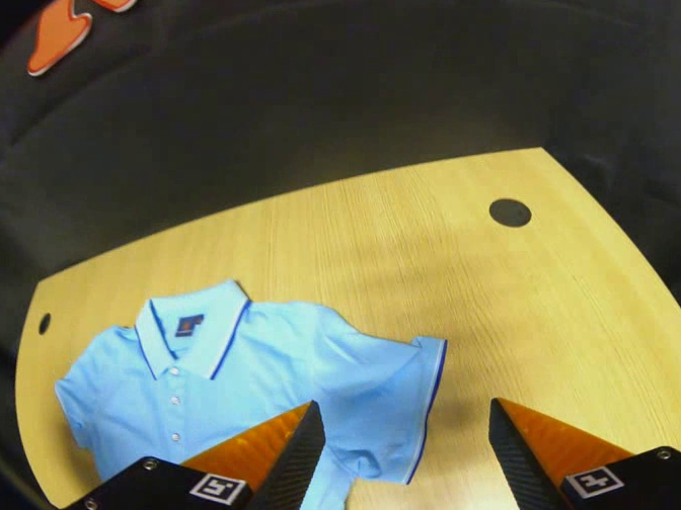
Find the depth of pixel 320,337.
A. 5.8 inches B. 48.8 inches C. 11.8 inches D. 24.0 inches
Answer: C.
Find the depth of pixel 394,400.
A. 18.0 inches B. 9.5 inches C. 5.0 inches D. 2.6 inches
Answer: B.
Find the depth of pixel 647,152.
A. 31.7 inches B. 50.1 inches C. 20.1 inches D. 12.7 inches
Answer: D.
Find the depth of pixel 285,83.
A. 21.6 inches B. 12.1 inches C. 6.8 inches
Answer: B.
Find the depth of pixel 228,132.
A. 14.1 inches B. 26.8 inches
Answer: A.
